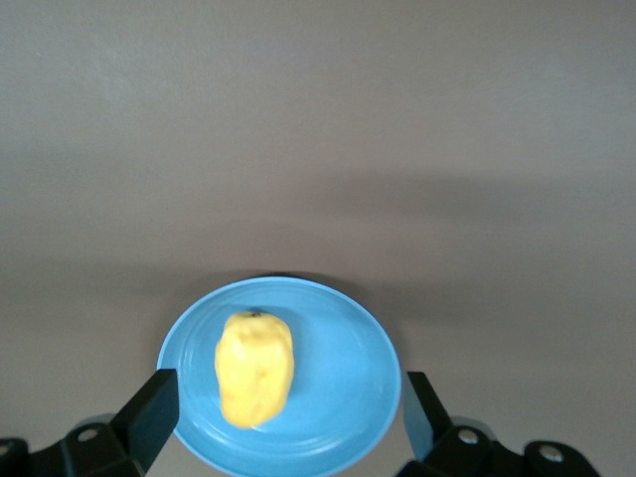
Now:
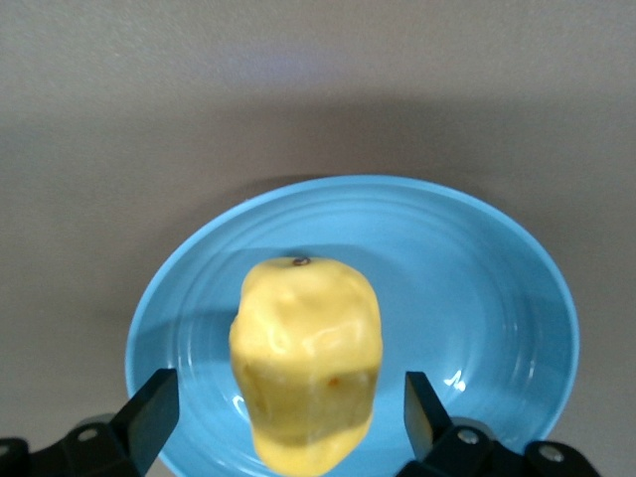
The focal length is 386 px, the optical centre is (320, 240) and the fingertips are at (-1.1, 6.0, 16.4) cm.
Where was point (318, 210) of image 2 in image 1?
[268, 288]
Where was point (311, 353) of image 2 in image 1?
[254, 359]
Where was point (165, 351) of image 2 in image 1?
[178, 355]
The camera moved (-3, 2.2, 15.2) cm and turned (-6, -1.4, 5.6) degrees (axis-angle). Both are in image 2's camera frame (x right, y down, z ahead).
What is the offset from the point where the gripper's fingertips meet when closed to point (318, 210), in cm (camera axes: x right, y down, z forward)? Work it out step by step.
In image 1: (268, 288)
Lens distortion: small
With the camera's turn undone = (268, 288) rotated by (6, 1.4, -5.6) degrees = (281, 252)
Disparity in y = 252 - 210 = 42 px
Pixels from centre = 252 - 240 = 12 px
Depth = (focal length * move down - pixels from centre * move ahead) / disparity = (386 * 2.2 - 12 * 15.2) / 42 = (849.2 - 182.4) / 42 = 666.8 / 42 = 15.9 cm
Right of the camera = (x - centre x) * depth / focal length = (318 - 320) * 15.9 / 386 = -0.1 cm
Down from the camera = (y - centre y) * depth / focal length = (210 - 240) * 15.9 / 386 = -1.2 cm
Offset = (right, down, depth) - fingertips = (-0.1, -1.2, 15.9) - (-1.1, 6.0, 16.4) = (1.0, -7.2, -0.5) cm
Between the fingers? no
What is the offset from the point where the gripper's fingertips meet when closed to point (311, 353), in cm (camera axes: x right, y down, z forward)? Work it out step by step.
In image 1: (254, 359)
Lens distortion: small
With the camera's turn undone = (254, 359) rotated by (6, 1.4, -5.6) degrees = (275, 321)
Disparity in x = 275 - 311 = -36 px
Pixels from centre = 275 - 320 = -45 px
Depth = (focal length * move right - pixels from centre * move ahead) / disparity = (386 * (-3) - (-45) * 15.2) / (-36) = (-1158 - (-684)) / (-36) = -474 / (-36) = 13.2 cm
Right of the camera = (x - centre x) * depth / focal length = (311 - 320) * 13.2 / 386 = -0.3 cm
Down from the camera = (y - centre y) * depth / focal length = (353 - 240) * 13.2 / 386 = 3.9 cm
Offset = (right, down, depth) - fingertips = (-0.3, 3.9, 13.2) - (-1.1, 6.0, 16.4) = (0.8, -2.1, -3.2) cm
Between the fingers? no
